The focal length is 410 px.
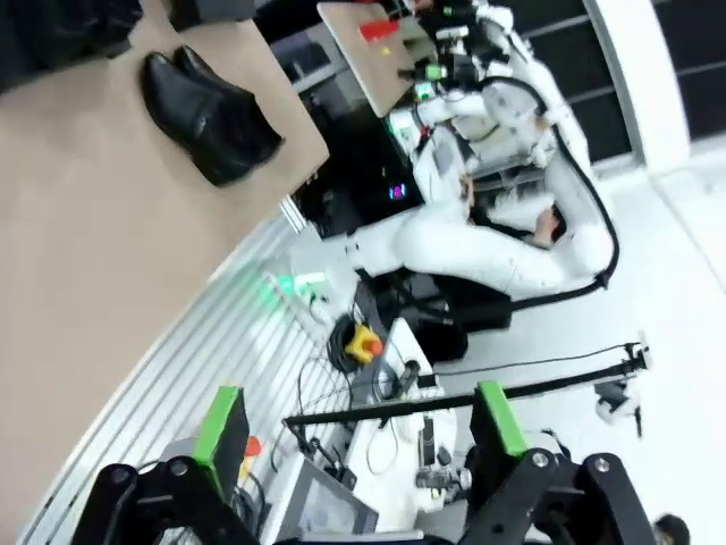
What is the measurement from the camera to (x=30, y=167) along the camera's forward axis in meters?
0.37

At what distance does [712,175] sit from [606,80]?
142.0 cm

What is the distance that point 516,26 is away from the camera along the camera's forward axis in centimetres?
324.1

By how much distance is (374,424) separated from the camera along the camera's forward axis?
3.400ft

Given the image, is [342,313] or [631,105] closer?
[342,313]

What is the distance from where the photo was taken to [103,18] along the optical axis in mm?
332

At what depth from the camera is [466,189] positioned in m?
2.59

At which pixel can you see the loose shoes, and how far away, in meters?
[210,102], 0.566 meters

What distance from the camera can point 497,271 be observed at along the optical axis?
2.507ft

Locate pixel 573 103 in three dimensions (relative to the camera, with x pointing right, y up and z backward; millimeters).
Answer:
(2116, 1753, -3500)

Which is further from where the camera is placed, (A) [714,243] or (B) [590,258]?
(A) [714,243]

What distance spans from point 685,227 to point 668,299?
84.0 centimetres

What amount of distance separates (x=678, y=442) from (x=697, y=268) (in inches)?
55.31

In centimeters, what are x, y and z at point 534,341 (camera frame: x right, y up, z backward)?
(127.2, -45.9, -283.8)

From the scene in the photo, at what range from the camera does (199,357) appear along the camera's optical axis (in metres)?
0.71

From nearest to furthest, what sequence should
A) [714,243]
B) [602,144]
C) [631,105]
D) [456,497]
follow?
[456,497]
[714,243]
[631,105]
[602,144]

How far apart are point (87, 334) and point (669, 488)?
2475mm

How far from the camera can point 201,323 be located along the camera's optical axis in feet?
2.41
